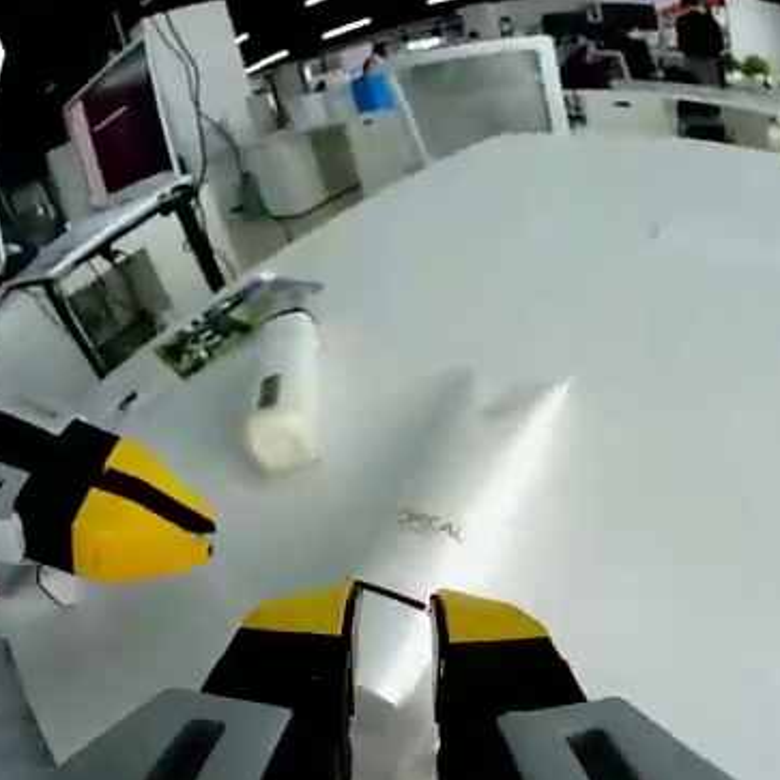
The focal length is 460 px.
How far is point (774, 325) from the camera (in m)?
0.233
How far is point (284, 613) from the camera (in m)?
0.086
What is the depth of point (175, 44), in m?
2.906
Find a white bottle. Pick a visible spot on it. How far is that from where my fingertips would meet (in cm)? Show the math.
Where the fingertips would meet: pixel (428, 565), depth ≈ 12.8 cm
White bottle: pixel (284, 417), depth ≈ 22.6 cm
Forward = object depth − fingertip depth = 22.6 − 12.8 = 9.8 cm
Right of the fingertips ≈ -6.5 cm
Down from the fingertips ≈ -3.6 cm
Distance = √(forward² + right² + down²) = √(9.8² + (-6.5)² + (-3.6)²) = 12.3 cm
